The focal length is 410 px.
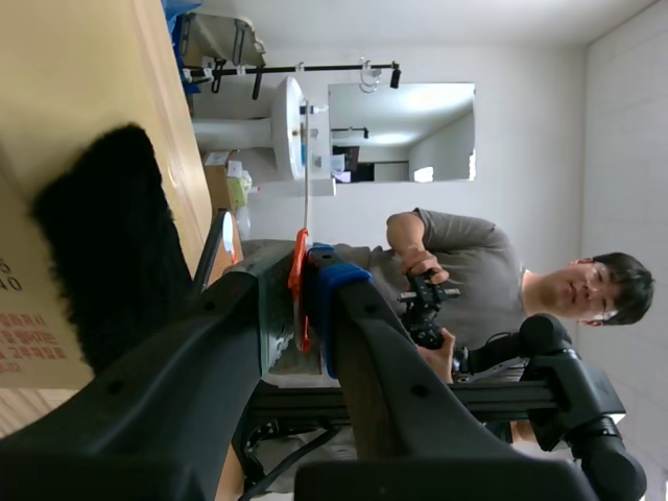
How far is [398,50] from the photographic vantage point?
2.305 meters

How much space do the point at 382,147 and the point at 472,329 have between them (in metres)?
1.790

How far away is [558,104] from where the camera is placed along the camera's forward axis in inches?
90.75

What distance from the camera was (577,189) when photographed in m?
2.368

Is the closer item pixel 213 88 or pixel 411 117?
pixel 213 88

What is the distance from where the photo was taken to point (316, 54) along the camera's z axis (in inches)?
91.09

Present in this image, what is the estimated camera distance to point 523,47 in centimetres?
226.9

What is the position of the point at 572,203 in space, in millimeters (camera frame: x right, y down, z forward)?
(1366, -265, 2381)

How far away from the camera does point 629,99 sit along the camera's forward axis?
196.5cm

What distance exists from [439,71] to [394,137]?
47.8 cm

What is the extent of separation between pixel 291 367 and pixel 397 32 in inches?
71.60

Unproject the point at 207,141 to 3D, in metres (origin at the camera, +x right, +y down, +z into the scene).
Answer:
(-0.696, -0.558, 2.130)

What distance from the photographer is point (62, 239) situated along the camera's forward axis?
0.408ft

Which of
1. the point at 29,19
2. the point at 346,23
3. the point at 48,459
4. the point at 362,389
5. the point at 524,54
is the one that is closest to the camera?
the point at 48,459

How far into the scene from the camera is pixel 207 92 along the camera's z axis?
221.3 centimetres

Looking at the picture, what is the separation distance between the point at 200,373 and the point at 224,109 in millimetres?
2382

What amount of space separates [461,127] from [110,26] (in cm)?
255.9

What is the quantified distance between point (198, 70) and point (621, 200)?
211.1 centimetres

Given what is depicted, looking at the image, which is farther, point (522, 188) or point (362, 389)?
point (522, 188)

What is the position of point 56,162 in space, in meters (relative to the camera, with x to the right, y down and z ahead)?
(-0.088, -0.027, 0.126)

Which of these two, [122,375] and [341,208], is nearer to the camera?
[122,375]

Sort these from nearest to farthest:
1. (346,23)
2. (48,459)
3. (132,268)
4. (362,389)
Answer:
(48,459) → (362,389) → (132,268) → (346,23)

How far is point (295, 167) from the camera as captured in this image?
2.181 meters
